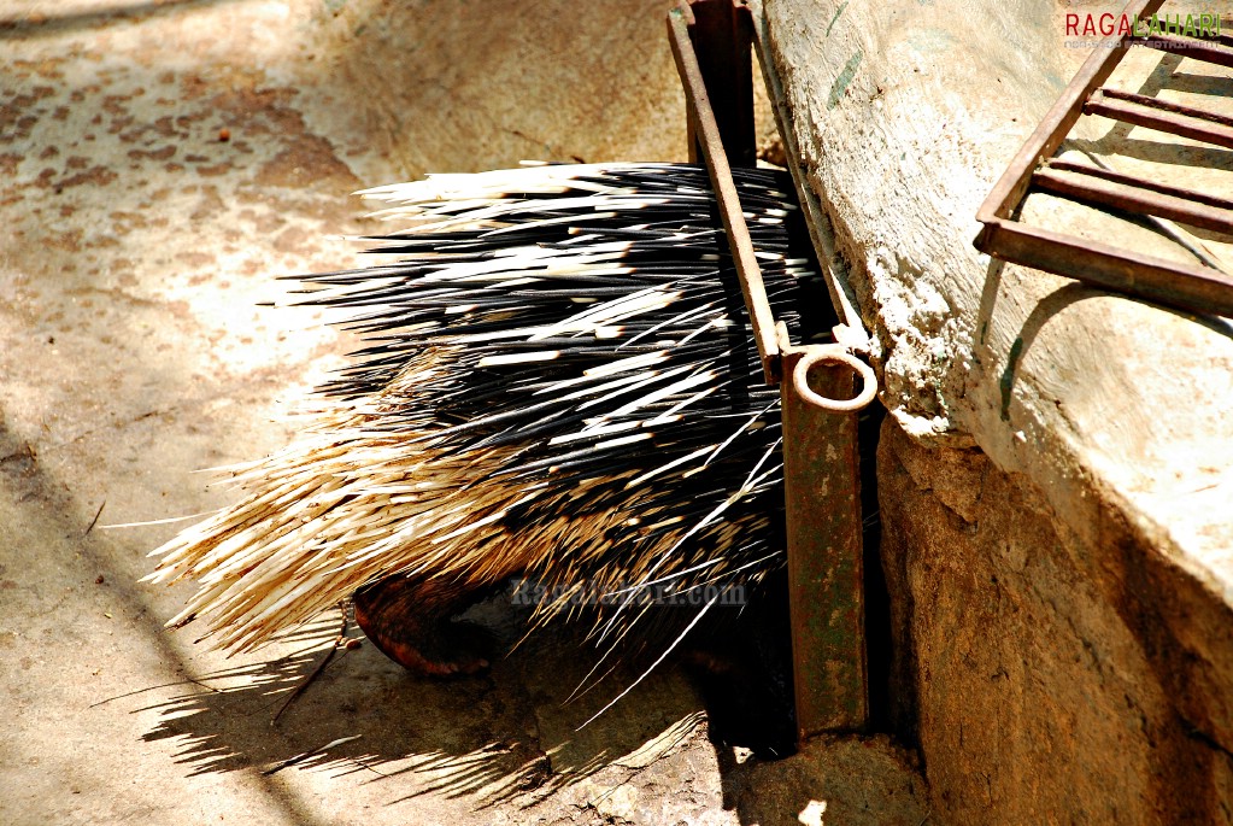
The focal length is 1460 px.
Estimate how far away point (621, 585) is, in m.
1.198
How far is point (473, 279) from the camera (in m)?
1.141
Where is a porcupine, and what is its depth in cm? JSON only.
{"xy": [522, 416], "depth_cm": 112.7}
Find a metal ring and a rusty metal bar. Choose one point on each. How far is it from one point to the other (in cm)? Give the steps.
Metal ring: at (834, 359), depth ≈ 99.3 cm
Rusty metal bar: at (823, 548), depth ≈ 107.5 cm
Difference across the image ≈ 13.6 cm
Depth difference = 107.5 - 99.3 = 8.2 cm
Total distance = √(difference across the image² + depth difference²) = √(13.6² + 8.2²) = 15.9 cm
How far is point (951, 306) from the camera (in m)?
0.982
